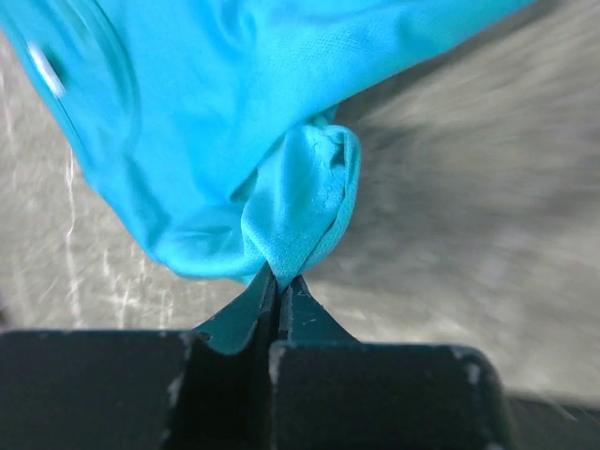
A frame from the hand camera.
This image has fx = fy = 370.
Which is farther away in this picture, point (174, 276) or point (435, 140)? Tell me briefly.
Looks like point (174, 276).
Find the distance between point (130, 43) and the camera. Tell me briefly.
Close to 0.236 m.
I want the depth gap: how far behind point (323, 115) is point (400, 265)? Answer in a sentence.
It's 0.041 m farther away.
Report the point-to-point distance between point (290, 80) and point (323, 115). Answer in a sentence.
That's roughly 0.026 m.
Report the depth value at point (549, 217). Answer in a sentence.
That's 0.200 m.
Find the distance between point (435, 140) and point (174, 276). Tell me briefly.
Close to 0.230 m.
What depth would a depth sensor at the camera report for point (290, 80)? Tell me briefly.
0.194 m or so.
